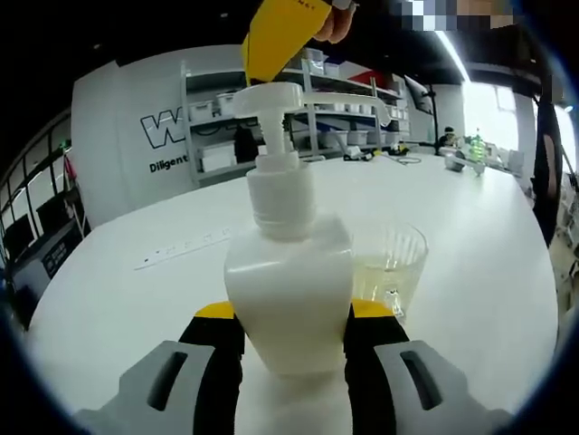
The point at [374, 75] lies at roughly 3.2 m from the camera.
The photo places the point at [186, 72] at a depth of 1.3 m.
Comparing the point at [159, 152] and the point at [403, 219], the more distant object is the point at [159, 152].
The distance between the lens and the point at [365, 111] is 2.8 m.
Comparing how far the point at [190, 188] and the point at [196, 181] are from the camera, the nearer is the point at [196, 181].
Measured point to point, the point at [190, 188] and the point at [196, 181] are 0.6 m apart.
